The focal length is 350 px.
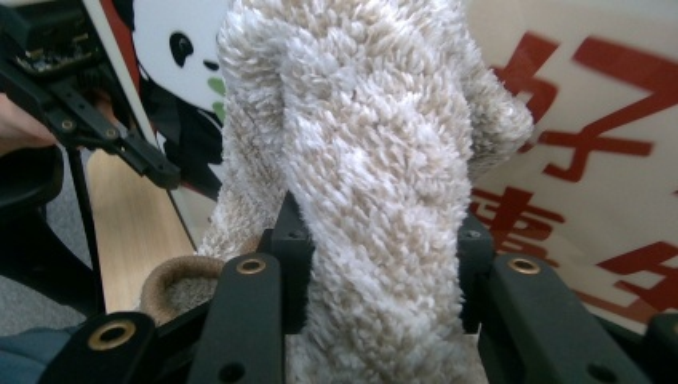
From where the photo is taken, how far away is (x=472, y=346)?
77 mm

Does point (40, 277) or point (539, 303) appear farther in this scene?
point (40, 277)

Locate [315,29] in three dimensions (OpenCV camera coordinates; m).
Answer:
(-0.005, -0.035, 0.076)

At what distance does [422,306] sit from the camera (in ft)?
0.233

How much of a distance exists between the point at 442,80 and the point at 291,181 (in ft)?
0.132

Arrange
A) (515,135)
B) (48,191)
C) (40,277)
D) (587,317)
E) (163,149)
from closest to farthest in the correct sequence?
1. (587,317)
2. (515,135)
3. (163,149)
4. (48,191)
5. (40,277)

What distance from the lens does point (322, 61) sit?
0.076 m

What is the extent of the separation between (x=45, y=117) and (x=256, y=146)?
0.177 m

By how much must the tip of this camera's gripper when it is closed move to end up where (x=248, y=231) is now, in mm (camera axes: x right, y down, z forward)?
(-42, 8, 17)

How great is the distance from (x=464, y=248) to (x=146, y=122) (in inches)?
7.70

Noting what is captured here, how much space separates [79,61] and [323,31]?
8.62 inches

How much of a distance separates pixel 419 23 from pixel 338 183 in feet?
0.127

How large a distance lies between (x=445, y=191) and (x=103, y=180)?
1.620 ft

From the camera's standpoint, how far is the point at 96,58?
22.2cm

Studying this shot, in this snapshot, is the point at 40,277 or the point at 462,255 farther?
the point at 40,277

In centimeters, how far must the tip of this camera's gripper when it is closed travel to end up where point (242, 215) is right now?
4.9

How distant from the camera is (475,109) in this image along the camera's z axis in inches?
3.41

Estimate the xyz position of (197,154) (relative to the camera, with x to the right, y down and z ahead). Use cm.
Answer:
(-8.1, -2.1, 20.0)

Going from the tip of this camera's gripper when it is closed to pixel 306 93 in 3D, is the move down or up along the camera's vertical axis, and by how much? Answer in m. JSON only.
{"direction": "up", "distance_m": 0.029}

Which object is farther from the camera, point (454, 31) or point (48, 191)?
point (48, 191)

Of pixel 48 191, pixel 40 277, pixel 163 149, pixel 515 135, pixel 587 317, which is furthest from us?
pixel 40 277

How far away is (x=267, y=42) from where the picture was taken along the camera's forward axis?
0.081 metres

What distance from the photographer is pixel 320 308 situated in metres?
0.074

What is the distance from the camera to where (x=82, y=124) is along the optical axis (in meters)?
0.209

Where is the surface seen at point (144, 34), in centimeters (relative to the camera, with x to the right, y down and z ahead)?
(-8.9, -7.2, 15.9)

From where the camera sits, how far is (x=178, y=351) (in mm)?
67

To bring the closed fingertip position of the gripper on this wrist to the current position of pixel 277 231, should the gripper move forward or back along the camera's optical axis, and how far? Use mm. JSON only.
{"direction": "back", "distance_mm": 34}
